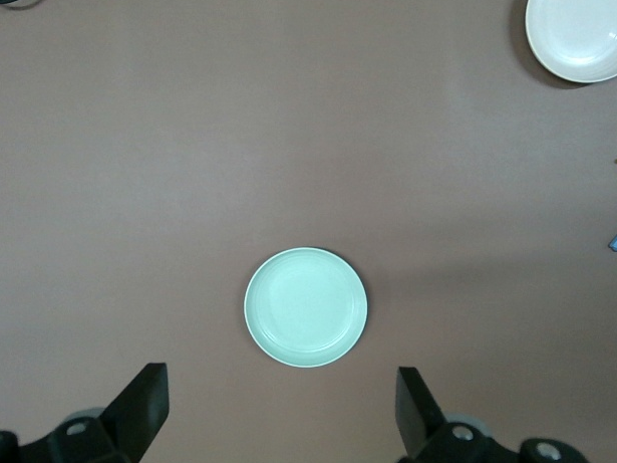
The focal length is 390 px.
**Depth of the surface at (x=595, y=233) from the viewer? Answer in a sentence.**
I'd estimate 64.0 centimeters.

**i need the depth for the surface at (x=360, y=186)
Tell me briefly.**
Somewhere near 63.8 centimeters.

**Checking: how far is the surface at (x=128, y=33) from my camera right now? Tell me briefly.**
Estimated at 62.3 centimeters.

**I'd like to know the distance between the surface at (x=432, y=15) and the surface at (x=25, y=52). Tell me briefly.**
Around 65.5 centimeters.

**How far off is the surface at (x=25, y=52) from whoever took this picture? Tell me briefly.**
62.7 centimeters or so.

